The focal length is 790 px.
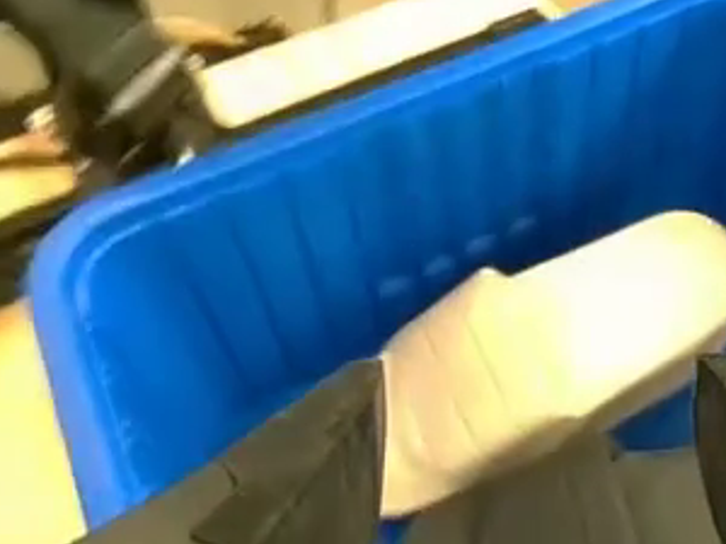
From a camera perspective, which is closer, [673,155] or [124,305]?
[124,305]

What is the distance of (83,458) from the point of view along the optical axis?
317 millimetres

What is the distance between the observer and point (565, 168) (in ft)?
1.632

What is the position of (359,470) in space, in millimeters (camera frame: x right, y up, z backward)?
(0, -22, -90)

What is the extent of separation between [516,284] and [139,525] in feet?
1.263

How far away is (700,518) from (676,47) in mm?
276

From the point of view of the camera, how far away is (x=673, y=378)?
44.9 centimetres

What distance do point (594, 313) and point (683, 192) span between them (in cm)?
17.7

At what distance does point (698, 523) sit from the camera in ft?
1.178

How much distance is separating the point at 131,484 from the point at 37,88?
56.5 centimetres

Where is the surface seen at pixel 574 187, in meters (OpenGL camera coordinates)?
(0.143, 0.057, -0.516)

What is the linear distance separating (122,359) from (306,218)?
0.118 metres

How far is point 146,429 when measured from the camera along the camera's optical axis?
384 mm

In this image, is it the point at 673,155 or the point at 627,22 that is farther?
the point at 673,155

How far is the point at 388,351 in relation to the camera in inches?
17.82

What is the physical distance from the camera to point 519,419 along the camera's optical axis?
1.310 feet

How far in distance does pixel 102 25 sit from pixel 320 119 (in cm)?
20.7

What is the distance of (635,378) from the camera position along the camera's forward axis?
0.414 m

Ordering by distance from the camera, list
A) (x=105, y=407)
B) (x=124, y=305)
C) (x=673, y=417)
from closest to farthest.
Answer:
(x=105, y=407) < (x=124, y=305) < (x=673, y=417)

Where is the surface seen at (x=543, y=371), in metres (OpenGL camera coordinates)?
(0.094, -0.052, -0.403)

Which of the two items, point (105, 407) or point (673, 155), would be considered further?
point (673, 155)

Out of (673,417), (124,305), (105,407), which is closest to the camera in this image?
(105,407)

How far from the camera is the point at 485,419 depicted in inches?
15.86
